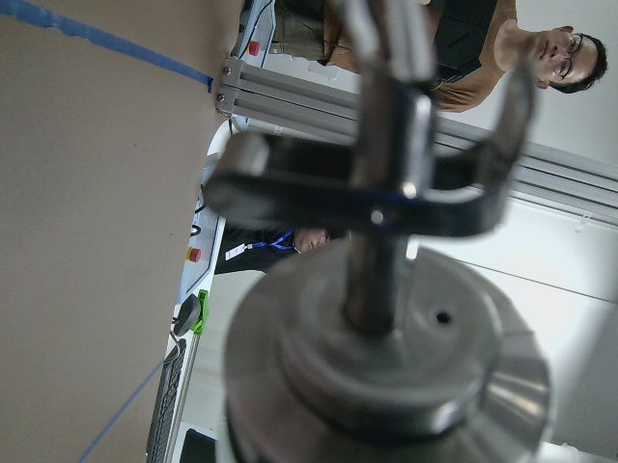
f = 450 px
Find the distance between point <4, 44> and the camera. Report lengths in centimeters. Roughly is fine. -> Maybe 22 cm.
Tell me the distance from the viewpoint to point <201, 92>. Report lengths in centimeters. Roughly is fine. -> Its depth is about 50 cm.
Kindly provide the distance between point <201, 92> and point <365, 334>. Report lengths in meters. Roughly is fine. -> Close to 0.45 m.
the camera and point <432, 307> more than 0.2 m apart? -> No
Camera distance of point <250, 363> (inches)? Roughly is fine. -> That's 5 in.
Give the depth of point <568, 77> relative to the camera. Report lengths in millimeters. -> Around 1444 mm.
